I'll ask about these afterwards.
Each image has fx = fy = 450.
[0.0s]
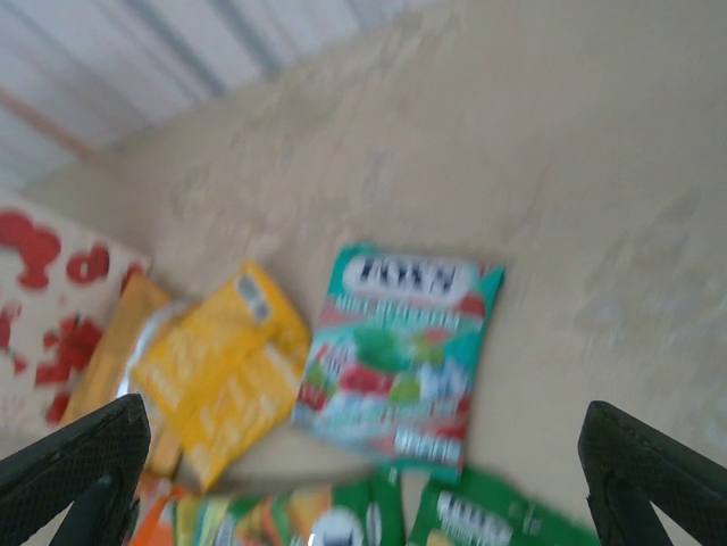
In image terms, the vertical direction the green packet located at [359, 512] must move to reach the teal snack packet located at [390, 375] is up.
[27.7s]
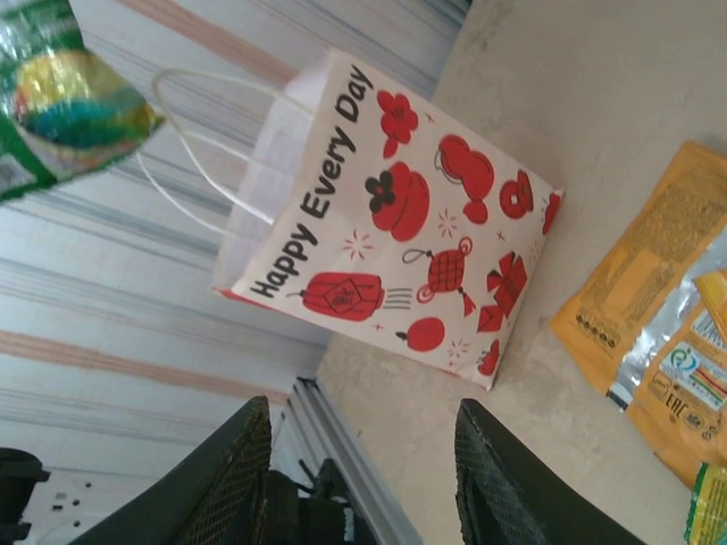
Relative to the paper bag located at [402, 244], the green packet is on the left in the image.
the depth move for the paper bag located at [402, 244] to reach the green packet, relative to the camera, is closer
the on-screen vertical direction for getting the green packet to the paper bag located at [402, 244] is down
